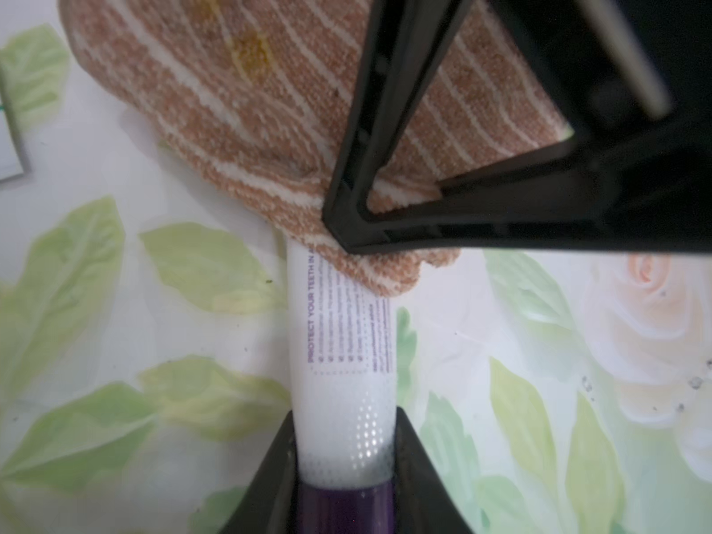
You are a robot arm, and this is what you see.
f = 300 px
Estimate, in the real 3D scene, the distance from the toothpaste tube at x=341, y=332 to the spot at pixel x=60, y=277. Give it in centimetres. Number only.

8.7

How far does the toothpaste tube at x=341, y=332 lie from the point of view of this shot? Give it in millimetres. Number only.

84

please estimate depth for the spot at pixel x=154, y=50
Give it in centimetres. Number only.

8.1

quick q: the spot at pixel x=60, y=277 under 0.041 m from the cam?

no

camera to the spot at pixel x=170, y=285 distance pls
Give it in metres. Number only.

0.096

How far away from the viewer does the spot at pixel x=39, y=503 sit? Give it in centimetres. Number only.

7.9

